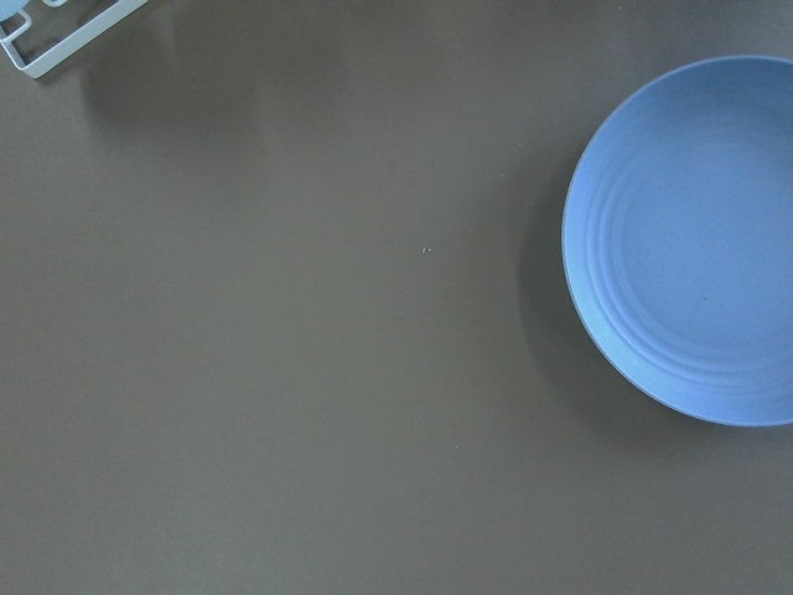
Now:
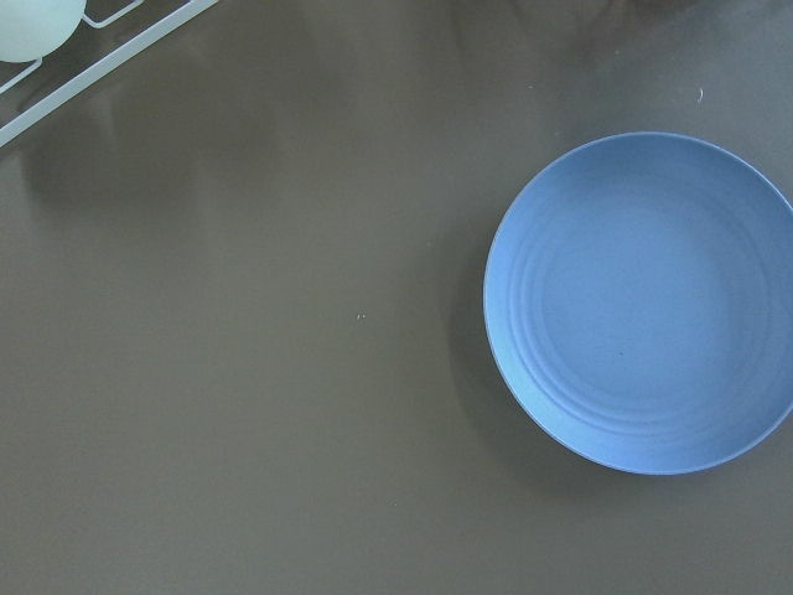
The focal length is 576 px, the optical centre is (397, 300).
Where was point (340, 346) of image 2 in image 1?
[404, 281]
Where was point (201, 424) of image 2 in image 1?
[259, 356]
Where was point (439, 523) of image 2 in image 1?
[502, 468]
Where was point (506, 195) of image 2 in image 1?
[587, 124]
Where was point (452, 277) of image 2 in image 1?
[526, 211]
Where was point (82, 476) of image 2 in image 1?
[139, 403]
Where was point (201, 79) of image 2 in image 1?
out of view
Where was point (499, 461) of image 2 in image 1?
[568, 407]
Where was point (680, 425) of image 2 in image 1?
[767, 377]
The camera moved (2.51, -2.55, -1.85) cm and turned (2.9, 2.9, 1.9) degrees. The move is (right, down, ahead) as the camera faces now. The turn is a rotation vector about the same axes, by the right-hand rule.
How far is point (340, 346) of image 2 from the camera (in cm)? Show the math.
Match in image 1: (404, 281)
Lens distortion: small
Without the rotation = (404, 281) rotated by (-2.9, -2.9, -1.9) degrees = (375, 310)
Parallax in y = 310 - 346 = -36 px
Pixels from centre = 310 - 300 = 10 px
Depth = (focal length × move down - pixels from centre × move ahead) / parallax = (576 × (-2.55) - 10 × (-1.85)) / (-36) = (-1468.8 - (-18.5)) / (-36) = -1450.3 / (-36) = 40.3 cm
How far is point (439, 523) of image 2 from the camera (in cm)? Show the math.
Match in image 1: (502, 468)
Lens distortion: small
Without the rotation = (502, 468) rotated by (-2.9, -2.9, -1.9) degrees = (480, 495)
Parallax in x = 480 - 439 = 41 px
Pixels from centre = 480 - 397 = 83 px
Depth = (focal length × move right - pixels from centre × move ahead) / parallax = (576 × 2.51 - 83 × (-1.85)) / 41 = (1445.76 - (-153.55)) / 41 = 1599.31 / 41 = 39.0 cm
